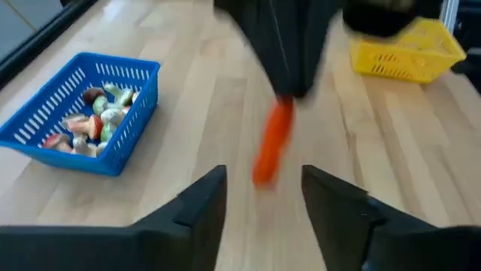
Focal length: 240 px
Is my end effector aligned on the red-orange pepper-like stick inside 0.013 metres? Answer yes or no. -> no
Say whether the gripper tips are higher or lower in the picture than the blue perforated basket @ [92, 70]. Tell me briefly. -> The gripper tips are lower in the picture.
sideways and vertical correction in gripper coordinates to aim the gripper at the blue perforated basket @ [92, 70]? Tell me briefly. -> The gripper should go 0.212 metres left and 0.030 metres up.
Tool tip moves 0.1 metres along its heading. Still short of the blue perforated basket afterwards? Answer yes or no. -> yes
